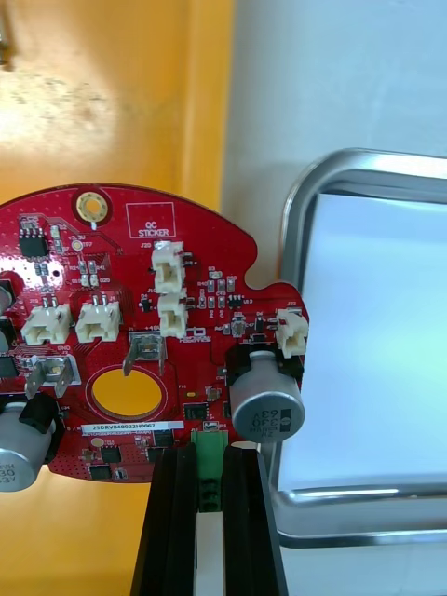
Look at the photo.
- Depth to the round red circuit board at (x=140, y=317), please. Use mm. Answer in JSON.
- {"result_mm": 102}
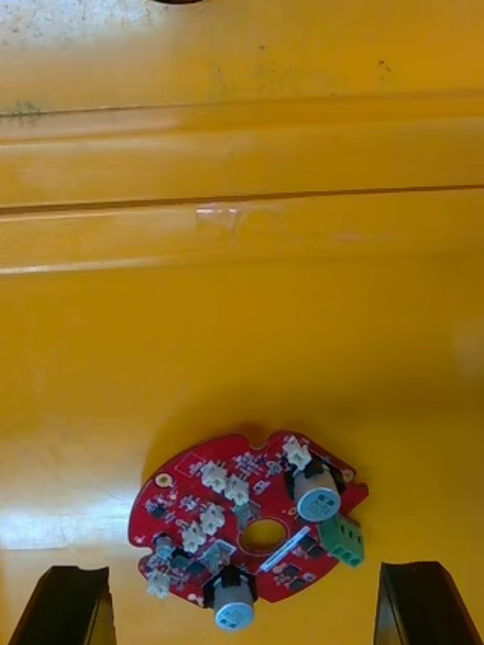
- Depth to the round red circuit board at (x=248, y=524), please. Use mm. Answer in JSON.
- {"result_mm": 235}
